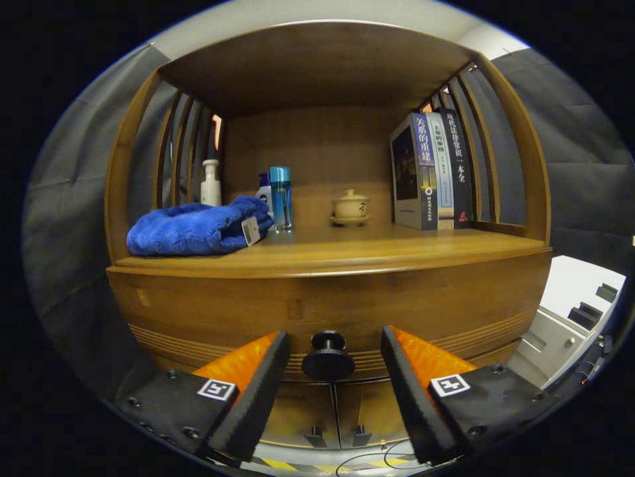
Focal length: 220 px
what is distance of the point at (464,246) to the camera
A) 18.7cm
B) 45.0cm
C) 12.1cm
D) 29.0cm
A)
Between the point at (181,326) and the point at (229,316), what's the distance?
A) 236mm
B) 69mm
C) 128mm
B)
